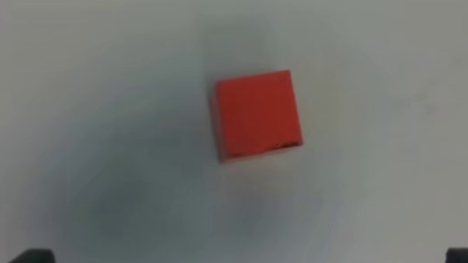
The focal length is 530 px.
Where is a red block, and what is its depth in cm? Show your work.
Position in the image: (256, 115)
Endpoints: (247, 76), (261, 153)
Apparent span = √((261 − 247)² + (153 − 76)²) = 78 px
Physical span ≈ 4.3 cm
Distance from the camera = focal length × physical span ÷ apparent span = 530 × 4.3 ÷ 78 = 29.2 cm
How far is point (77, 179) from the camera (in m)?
0.315
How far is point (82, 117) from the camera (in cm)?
32.1
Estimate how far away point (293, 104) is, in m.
0.290
